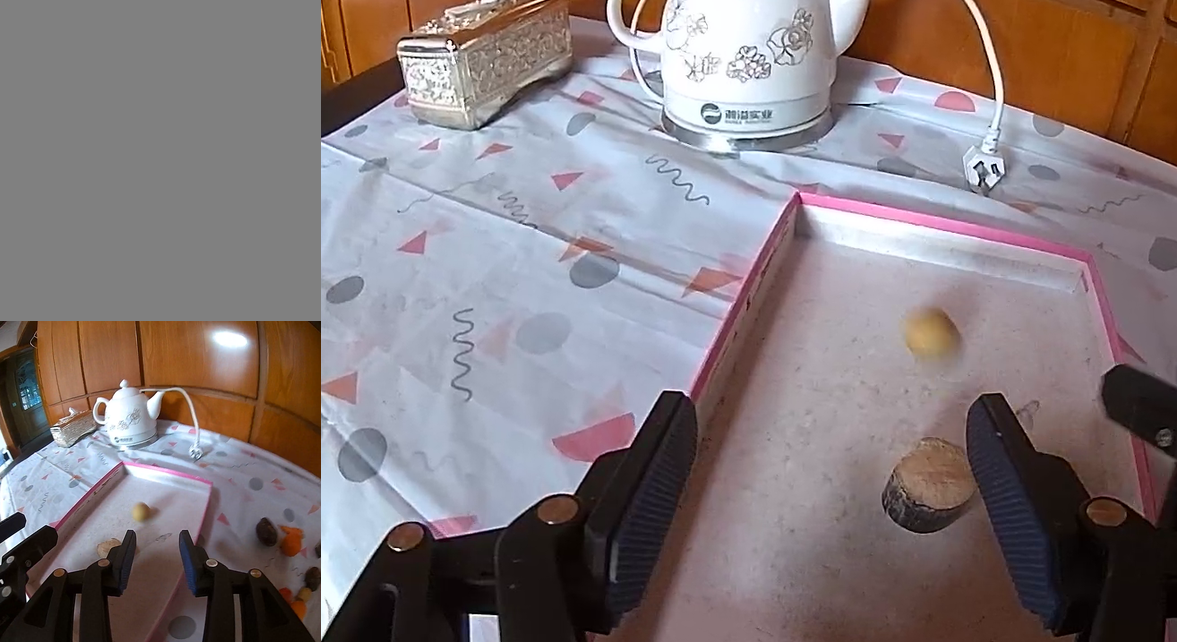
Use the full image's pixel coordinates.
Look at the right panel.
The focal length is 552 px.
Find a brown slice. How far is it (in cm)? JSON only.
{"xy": [928, 493], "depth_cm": 18.2}
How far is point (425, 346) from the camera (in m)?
0.234
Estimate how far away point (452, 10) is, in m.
0.412
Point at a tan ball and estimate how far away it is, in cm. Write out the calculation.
Location: (929, 333)
Edges: (903, 336), (959, 331)
Span in pixels = sqrt((959 - 903)^2 + (336 - 331)^2) = 56 px
Actual span ≈ 3.0 cm
Distance from the camera = focal length * actual span / span in pixels = 552 * 3.0 / 56 = 29.6 cm
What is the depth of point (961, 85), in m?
0.520
